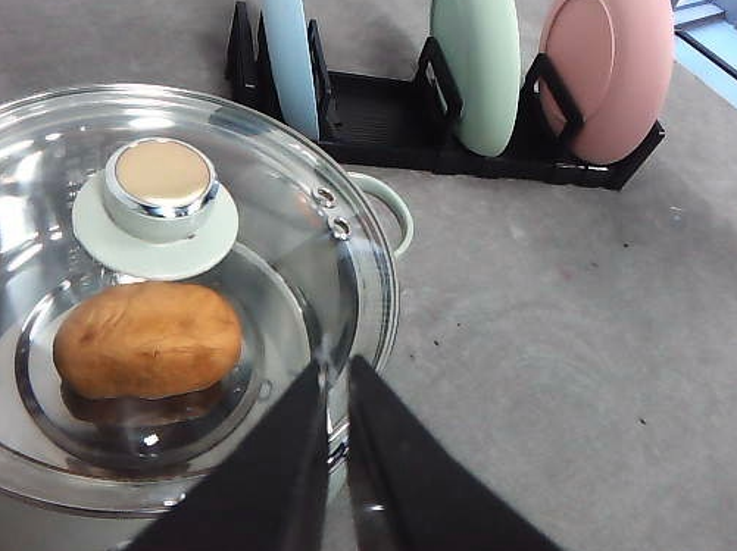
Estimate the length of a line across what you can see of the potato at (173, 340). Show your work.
Physical size: about 9.2 cm
Edges: (55, 340), (240, 340)
Apparent size = 240 - 55 = 185 px
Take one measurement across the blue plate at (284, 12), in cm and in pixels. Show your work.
Physical size: about 2.9 cm
Edges: (264, 16), (303, 10)
Apparent size = sqrt((303 - 264)^2 + (16 - 10)^2) = 39 px
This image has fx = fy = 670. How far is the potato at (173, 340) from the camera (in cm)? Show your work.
Distance = focal length * physical size / apparent size = 670 * 9.2 / 185 = 33.3 cm
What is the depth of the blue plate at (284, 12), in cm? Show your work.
Distance = focal length * physical size / apparent size = 670 * 2.9 / 39 = 49.8 cm
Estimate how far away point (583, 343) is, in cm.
54.1
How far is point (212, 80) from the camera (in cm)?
63.7
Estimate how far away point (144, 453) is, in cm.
36.5
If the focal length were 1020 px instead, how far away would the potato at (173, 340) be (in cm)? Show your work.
Distance = focal length * physical size / apparent size = 1020 * 9.2 / 185 = 50.7 cm
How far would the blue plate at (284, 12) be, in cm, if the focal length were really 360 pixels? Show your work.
Distance = focal length * physical size / apparent size = 360 * 2.9 / 39 = 26.8 cm
